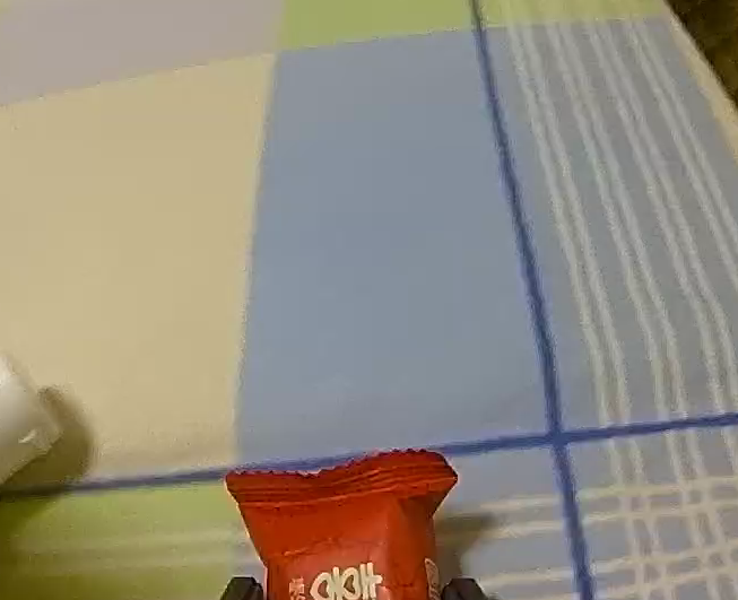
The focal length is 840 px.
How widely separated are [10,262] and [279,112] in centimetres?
10.2

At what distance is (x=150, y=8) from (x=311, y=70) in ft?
0.321

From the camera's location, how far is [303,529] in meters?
0.137

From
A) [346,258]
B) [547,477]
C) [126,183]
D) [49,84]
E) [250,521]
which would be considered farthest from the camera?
[49,84]

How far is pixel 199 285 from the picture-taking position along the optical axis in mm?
235

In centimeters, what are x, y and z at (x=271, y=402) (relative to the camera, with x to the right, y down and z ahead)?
(-2.4, 2.5, 20.7)

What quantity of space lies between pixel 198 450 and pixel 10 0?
291 millimetres

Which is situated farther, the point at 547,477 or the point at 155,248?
the point at 155,248

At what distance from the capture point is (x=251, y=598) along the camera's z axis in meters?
0.127

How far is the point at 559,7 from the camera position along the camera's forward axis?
1.024 ft

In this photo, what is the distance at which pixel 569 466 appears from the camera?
18.7 centimetres

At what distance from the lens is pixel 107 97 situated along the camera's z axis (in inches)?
11.94

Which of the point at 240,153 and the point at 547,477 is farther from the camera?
the point at 240,153

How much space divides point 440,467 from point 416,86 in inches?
6.96

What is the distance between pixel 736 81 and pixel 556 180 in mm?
381

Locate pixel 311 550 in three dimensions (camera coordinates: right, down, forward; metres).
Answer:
(-0.009, 0.041, 0.135)

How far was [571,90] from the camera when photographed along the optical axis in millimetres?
275

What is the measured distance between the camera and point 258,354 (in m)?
0.217

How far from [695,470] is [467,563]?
5.8 cm

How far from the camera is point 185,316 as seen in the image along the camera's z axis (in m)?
0.228

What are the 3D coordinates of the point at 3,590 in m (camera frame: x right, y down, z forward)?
(-0.087, 0.067, 0.180)

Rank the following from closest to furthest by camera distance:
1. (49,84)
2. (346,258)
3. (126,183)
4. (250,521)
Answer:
(250,521) → (346,258) → (126,183) → (49,84)

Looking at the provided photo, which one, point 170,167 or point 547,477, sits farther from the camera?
point 170,167
